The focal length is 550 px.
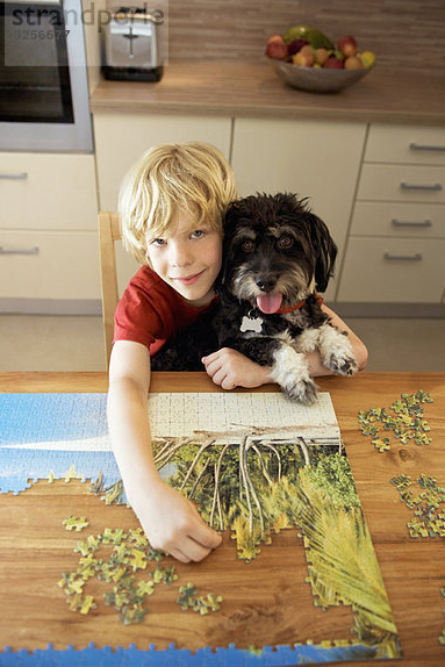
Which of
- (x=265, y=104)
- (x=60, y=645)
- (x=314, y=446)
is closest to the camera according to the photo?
(x=60, y=645)

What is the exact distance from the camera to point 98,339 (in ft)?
9.69

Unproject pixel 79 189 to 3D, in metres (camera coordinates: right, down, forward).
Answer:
(-0.69, -0.69, 2.62)

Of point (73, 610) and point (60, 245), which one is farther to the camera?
point (60, 245)

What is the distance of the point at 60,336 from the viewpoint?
297 cm

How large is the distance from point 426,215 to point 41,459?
241 cm

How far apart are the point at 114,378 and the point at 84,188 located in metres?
1.72

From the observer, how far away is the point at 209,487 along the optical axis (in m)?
0.98

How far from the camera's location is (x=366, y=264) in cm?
294

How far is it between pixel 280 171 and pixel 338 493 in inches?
77.5

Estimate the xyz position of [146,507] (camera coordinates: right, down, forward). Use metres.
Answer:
(-0.13, 0.29, 0.92)

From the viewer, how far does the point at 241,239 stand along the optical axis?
3.93ft

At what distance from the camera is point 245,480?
39.1 inches

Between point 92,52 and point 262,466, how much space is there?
85.8 inches

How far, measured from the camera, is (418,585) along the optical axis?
0.86 m

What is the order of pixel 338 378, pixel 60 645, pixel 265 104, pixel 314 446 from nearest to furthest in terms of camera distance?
1. pixel 60 645
2. pixel 314 446
3. pixel 338 378
4. pixel 265 104

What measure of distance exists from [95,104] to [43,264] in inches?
34.8

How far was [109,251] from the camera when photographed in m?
1.46

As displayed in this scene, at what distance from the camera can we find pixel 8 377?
47.5 inches

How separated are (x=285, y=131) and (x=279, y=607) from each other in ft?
7.14

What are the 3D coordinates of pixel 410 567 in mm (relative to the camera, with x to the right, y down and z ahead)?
(304, 378, 883)

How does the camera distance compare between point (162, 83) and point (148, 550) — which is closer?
point (148, 550)

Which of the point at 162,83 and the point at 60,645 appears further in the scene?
the point at 162,83
